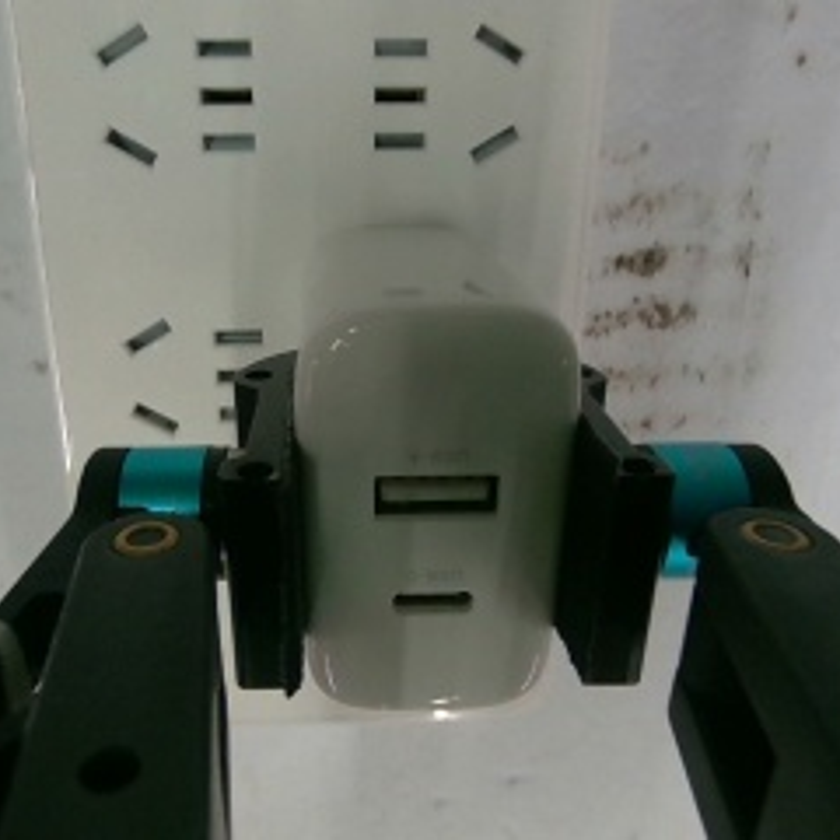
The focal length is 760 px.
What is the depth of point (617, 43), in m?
0.137
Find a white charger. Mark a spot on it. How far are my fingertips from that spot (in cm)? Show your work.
Where the fingertips would meet: at (398, 463), depth: about 11.2 cm
White charger: at (439, 383), depth: about 8.4 cm
Ahead = object depth - fingertip depth = 8.4 - 11.2 = -2.8 cm
Right of the fingertips: about 0.2 cm
Down from the fingertips: about -1.0 cm
Straight-line distance = sqrt(ahead^2 + right^2 + down^2) = sqrt((-2.8)^2 + 0.2^2 + (-1.0)^2) = 3.0 cm
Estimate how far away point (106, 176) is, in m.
0.113
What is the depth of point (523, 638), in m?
0.095
